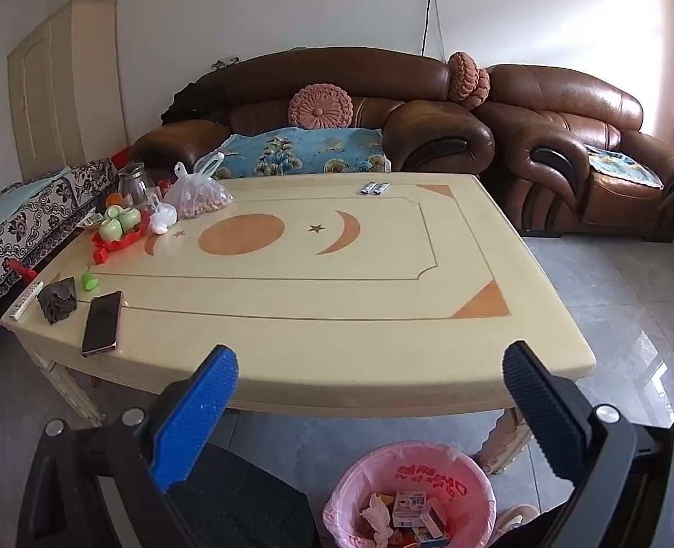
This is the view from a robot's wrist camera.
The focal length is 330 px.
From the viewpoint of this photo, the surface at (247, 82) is 1.775 metres away.
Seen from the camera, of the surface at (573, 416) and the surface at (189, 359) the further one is the surface at (189, 359).
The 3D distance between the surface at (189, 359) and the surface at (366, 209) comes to 0.550 metres.
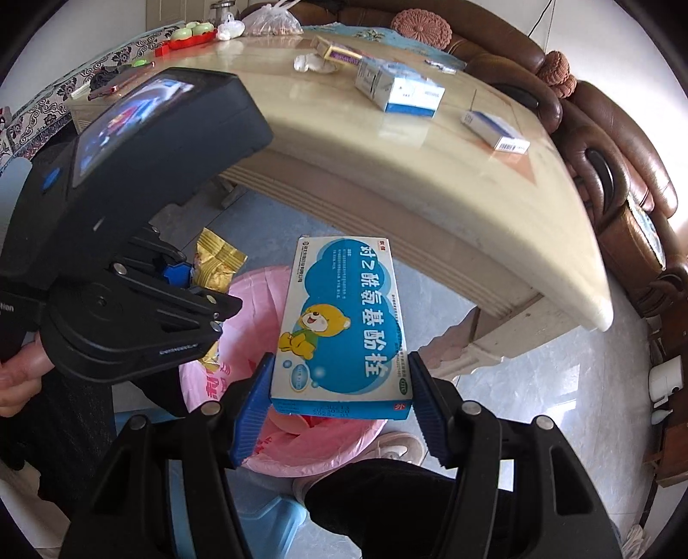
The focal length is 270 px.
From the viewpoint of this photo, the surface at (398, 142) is 0.188 metres away.
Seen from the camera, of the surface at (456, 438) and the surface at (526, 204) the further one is the surface at (526, 204).
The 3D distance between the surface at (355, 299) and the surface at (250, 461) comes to 0.218 metres.
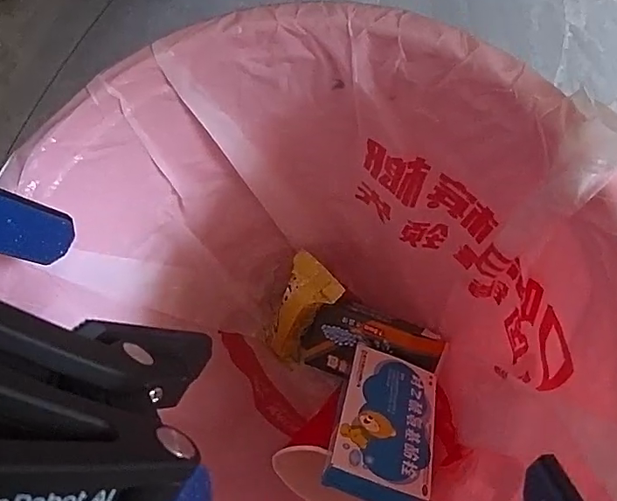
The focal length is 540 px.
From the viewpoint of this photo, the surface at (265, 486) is 0.312 metres away.
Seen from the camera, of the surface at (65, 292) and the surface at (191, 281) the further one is the surface at (191, 281).
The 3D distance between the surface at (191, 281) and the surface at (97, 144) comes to 0.132 metres.
